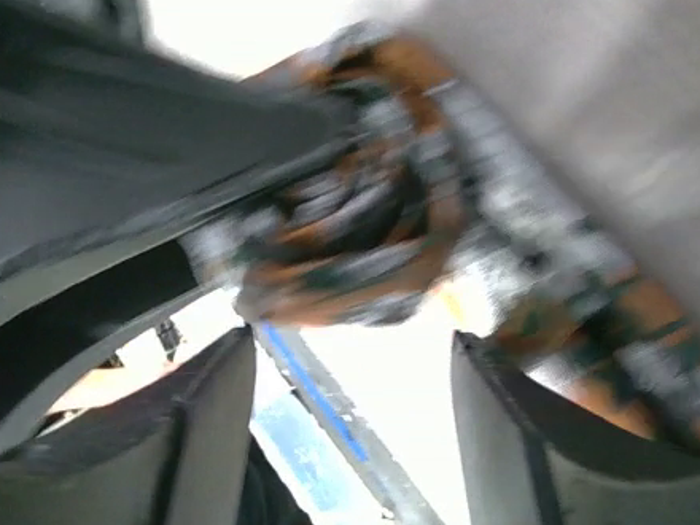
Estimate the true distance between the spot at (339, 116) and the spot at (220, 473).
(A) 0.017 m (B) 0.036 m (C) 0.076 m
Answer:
(C) 0.076 m
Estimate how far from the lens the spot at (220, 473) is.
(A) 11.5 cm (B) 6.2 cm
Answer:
(A) 11.5 cm
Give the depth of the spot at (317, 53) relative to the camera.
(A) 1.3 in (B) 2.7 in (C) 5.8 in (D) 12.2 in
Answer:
(C) 5.8 in
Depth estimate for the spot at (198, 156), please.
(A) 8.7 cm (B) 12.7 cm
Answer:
(B) 12.7 cm
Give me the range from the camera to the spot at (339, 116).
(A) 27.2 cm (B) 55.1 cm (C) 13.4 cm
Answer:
(C) 13.4 cm
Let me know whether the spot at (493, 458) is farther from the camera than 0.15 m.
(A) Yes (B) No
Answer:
(B) No
